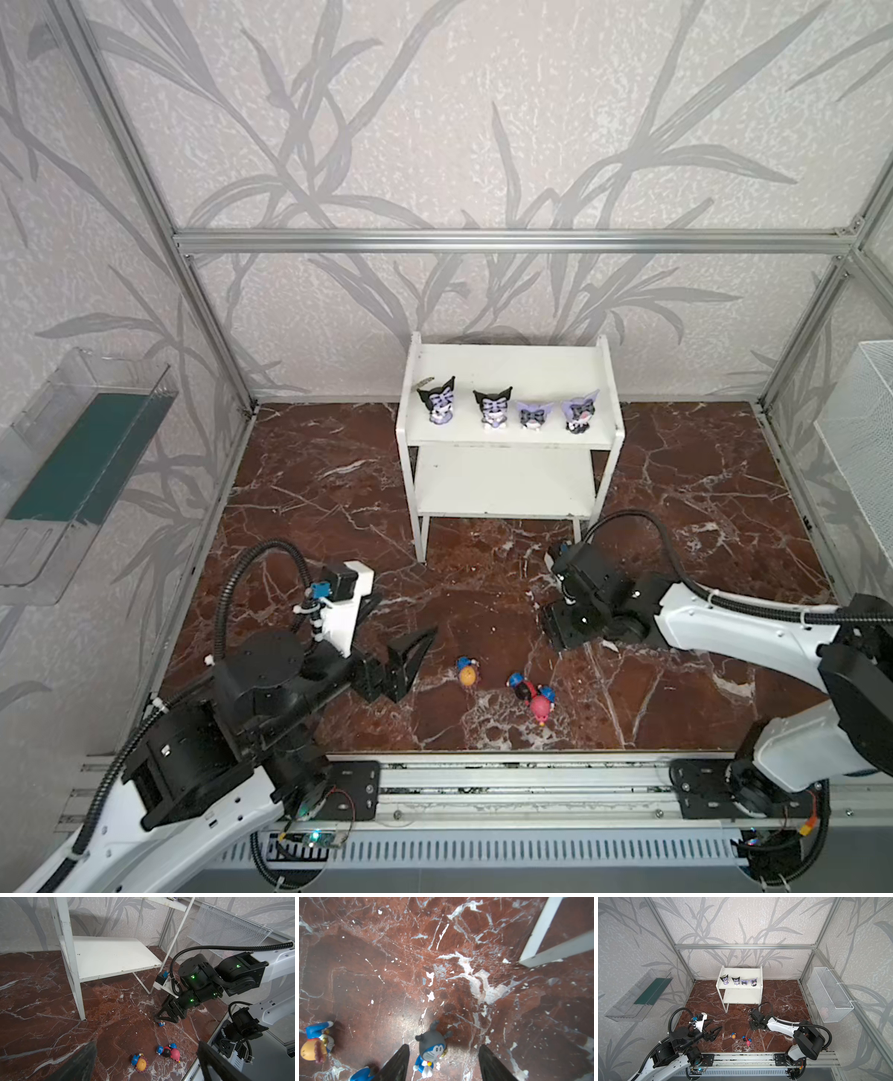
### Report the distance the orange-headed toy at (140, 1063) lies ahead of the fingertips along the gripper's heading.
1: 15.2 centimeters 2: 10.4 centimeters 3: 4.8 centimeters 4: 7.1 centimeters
2

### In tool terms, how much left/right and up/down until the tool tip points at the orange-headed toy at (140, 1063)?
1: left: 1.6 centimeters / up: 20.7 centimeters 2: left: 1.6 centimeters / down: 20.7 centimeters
2

